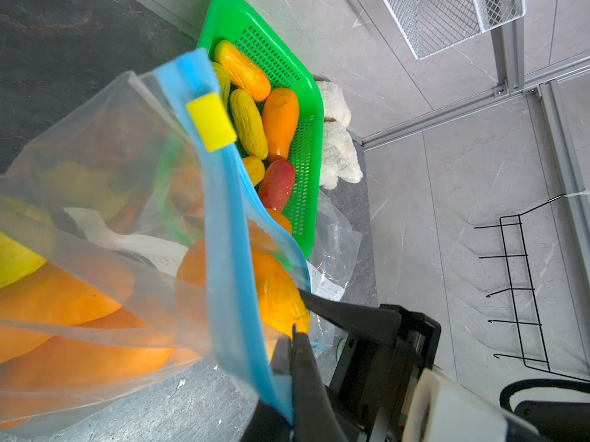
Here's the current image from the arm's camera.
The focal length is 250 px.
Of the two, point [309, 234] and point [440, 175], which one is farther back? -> point [440, 175]
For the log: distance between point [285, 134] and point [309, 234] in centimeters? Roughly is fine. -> ~19 cm
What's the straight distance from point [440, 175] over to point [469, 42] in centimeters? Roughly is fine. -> ~34 cm
